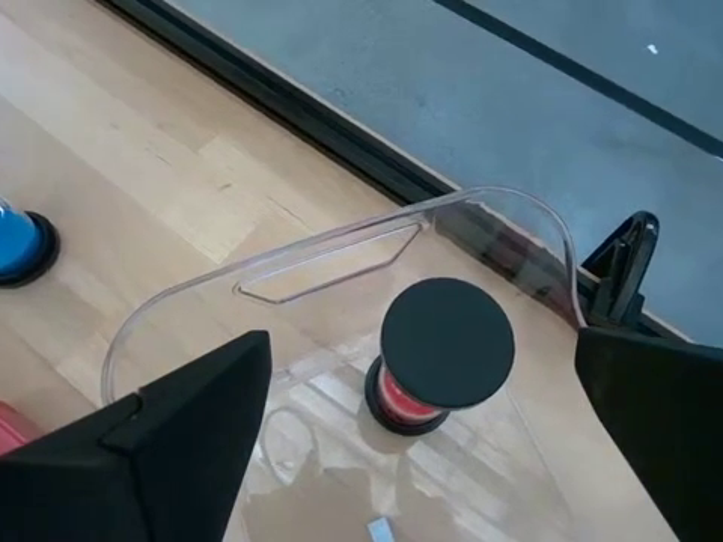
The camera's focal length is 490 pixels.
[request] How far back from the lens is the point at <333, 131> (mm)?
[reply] 309 millimeters.
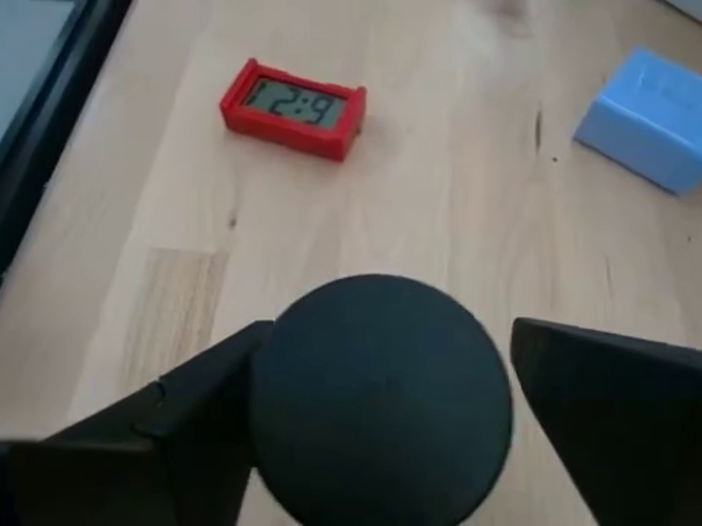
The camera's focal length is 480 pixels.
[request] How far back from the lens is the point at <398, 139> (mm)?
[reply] 232 millimeters.
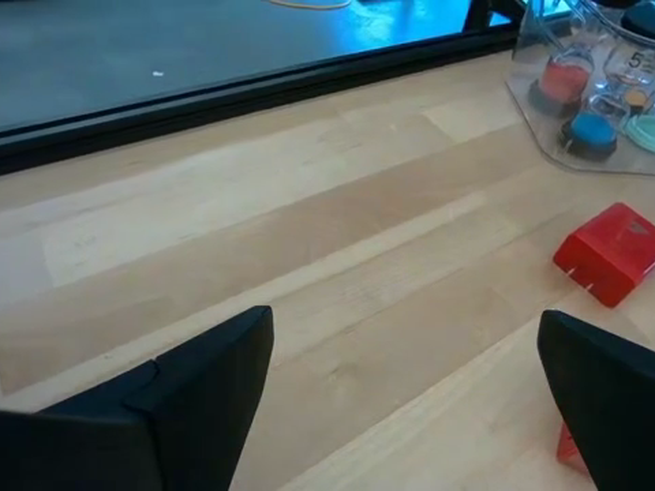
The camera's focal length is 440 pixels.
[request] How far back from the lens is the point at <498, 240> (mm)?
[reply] 276 millimeters.
